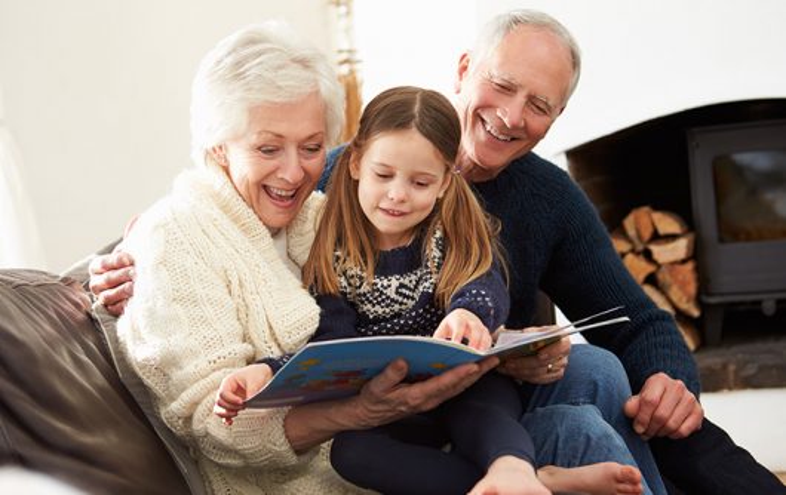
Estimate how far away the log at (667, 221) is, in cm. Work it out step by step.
Edges: (652, 223), (684, 223)
Real span: about 9.9 cm
Span in the image = 684 - 652 = 32 px
Focal length: about 1230 px
Distance from the camera = focal length * real span / span in the image = 1230 * 9.9 / 32 = 380.5 cm
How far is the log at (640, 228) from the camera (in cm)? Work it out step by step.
Edges: (639, 207), (639, 250)
Real span: about 13.6 cm
Span in the image = 250 - 207 = 43 px
Distance from the camera = focal length * real span / span in the image = 1230 * 13.6 / 43 = 389.0 cm
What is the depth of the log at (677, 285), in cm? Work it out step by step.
Edges: (692, 259), (692, 318)
Real span: about 17.9 cm
Span in the image = 318 - 259 = 59 px
Distance from the camera = focal length * real span / span in the image = 1230 * 17.9 / 59 = 373.2 cm
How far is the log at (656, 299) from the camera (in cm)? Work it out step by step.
Edges: (644, 283), (674, 315)
Real span: about 13.5 cm
Span in the image = sqrt((674 - 644)^2 + (315 - 283)^2) = 44 px
Distance from the camera = focal length * real span / span in the image = 1230 * 13.5 / 44 = 377.4 cm
